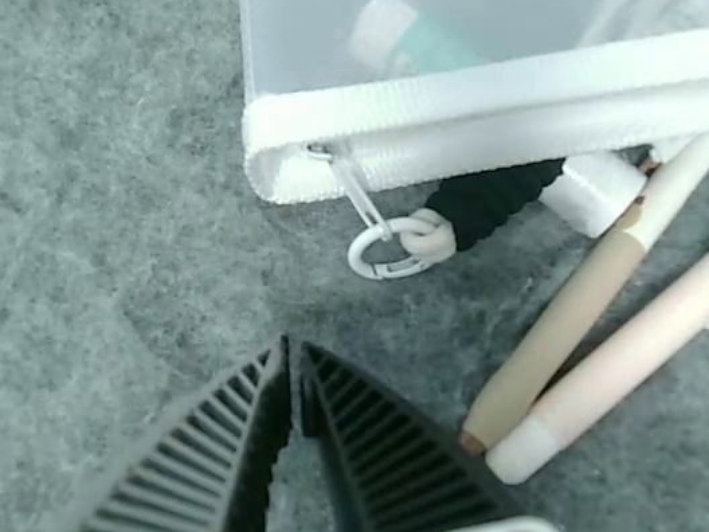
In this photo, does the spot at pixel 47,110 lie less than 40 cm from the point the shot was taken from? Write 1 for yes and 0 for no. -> 1
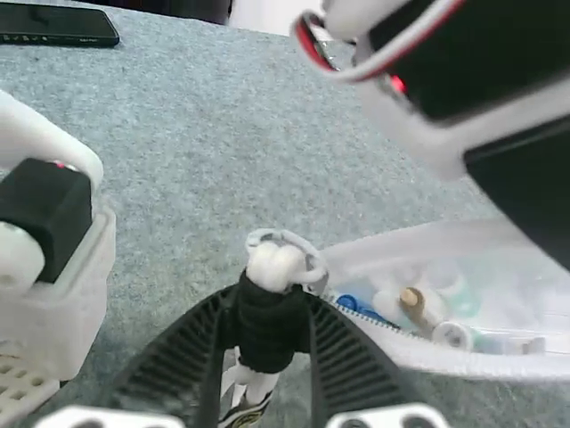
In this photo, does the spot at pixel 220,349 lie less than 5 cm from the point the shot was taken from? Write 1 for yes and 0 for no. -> 0
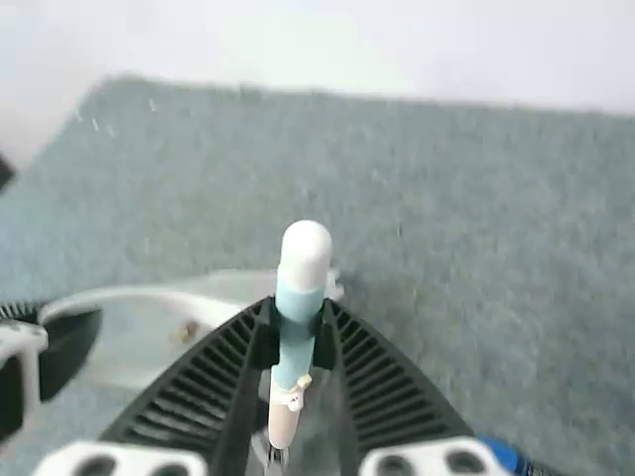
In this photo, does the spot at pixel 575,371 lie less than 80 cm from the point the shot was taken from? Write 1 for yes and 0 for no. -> 1
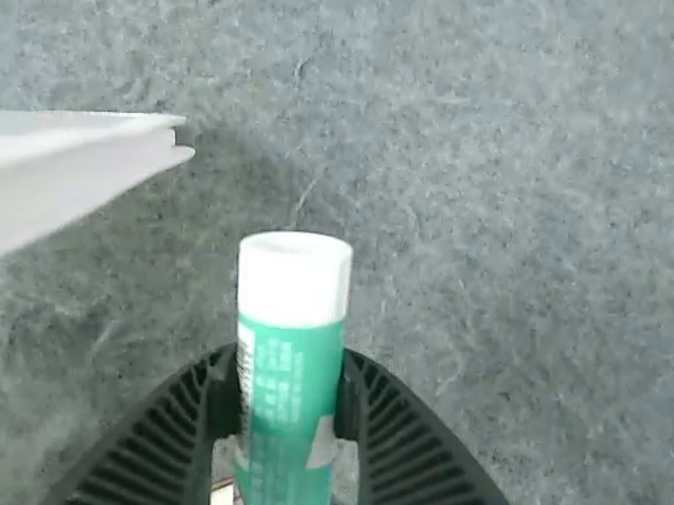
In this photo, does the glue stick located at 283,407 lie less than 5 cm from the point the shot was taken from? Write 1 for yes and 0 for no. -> 0
